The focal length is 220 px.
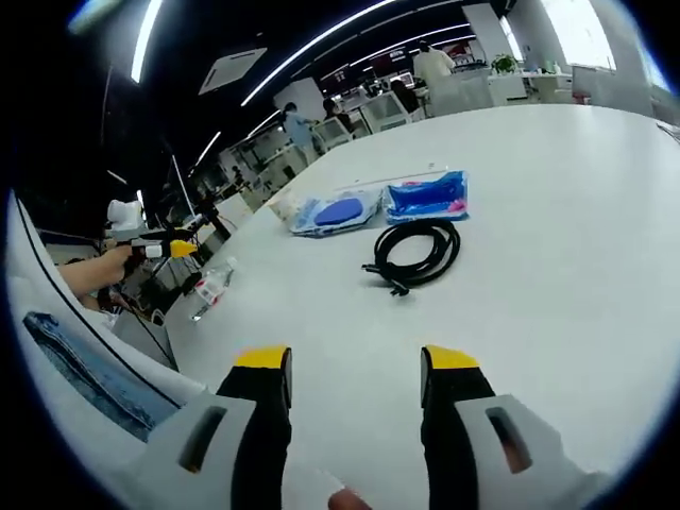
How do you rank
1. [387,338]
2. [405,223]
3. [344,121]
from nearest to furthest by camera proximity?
1. [387,338]
2. [405,223]
3. [344,121]

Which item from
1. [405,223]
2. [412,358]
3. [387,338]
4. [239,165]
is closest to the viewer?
[412,358]

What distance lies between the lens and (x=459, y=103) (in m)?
1.134

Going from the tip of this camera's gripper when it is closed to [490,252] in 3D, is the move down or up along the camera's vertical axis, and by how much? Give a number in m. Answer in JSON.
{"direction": "up", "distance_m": 0.051}

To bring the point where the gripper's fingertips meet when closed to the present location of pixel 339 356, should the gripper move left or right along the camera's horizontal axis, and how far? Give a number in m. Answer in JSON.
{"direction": "left", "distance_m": 0.023}

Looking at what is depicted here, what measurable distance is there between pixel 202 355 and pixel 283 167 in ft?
16.545

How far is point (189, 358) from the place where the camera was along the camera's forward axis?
1.013 feet

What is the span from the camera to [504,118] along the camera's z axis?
0.502 meters

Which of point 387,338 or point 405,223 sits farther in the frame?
point 405,223

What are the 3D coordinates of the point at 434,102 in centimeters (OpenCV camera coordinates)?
(57.0, -101.0, 123.8)

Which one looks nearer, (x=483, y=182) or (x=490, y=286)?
(x=490, y=286)

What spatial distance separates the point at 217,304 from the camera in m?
0.415

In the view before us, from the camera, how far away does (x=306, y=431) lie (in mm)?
149

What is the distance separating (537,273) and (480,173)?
0.770 ft

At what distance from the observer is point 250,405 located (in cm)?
5.5

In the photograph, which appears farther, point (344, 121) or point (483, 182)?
point (344, 121)

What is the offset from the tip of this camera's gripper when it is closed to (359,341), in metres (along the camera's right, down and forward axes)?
(-0.003, 0.037, 0.081)

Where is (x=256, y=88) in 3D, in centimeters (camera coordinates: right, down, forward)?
(-215.2, -363.0, 380.6)

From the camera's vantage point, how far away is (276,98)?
180.76 inches

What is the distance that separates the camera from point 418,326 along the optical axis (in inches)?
7.54

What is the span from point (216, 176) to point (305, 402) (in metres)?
5.870

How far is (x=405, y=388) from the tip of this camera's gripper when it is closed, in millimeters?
70

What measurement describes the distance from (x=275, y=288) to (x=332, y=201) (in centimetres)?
23.1

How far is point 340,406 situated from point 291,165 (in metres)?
4.835

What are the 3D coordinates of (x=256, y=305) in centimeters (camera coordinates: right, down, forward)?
(-15.7, 9.4, 34.0)

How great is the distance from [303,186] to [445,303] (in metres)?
0.710

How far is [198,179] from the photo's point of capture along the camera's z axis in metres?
4.438
